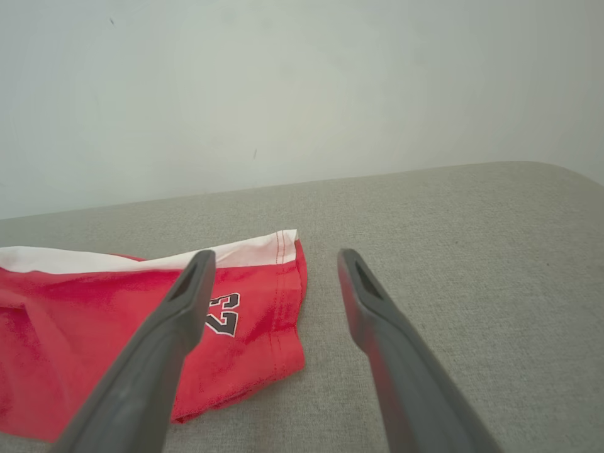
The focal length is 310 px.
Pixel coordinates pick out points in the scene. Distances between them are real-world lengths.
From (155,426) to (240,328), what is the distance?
0.133 m

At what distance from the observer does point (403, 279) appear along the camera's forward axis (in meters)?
0.244

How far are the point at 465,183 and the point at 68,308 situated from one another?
0.415 meters

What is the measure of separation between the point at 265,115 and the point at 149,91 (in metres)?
0.198

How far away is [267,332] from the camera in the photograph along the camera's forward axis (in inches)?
7.63

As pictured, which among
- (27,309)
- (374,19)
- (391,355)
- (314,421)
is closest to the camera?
(391,355)

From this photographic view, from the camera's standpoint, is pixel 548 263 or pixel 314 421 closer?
pixel 314 421

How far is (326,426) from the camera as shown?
0.167 m

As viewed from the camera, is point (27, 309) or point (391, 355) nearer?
point (391, 355)

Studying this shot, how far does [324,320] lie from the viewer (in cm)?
22.0

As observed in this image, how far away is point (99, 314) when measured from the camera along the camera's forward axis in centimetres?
21.3

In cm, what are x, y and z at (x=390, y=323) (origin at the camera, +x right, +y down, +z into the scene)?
(2.2, 2.4, 7.6)

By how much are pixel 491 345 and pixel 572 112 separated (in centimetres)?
52.2

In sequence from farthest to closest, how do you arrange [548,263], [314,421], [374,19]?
[374,19], [548,263], [314,421]

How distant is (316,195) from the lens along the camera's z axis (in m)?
0.385

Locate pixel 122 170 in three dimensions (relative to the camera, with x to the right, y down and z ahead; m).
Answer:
(-0.347, -0.108, 0.575)

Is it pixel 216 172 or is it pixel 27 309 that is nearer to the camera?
pixel 27 309

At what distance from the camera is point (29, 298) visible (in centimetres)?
21.1

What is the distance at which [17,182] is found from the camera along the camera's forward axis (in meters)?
0.589

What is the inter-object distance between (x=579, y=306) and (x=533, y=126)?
0.433 m

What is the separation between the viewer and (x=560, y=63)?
1.543 feet

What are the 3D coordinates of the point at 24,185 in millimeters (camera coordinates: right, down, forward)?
(-572, -85, 592)

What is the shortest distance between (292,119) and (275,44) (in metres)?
0.116
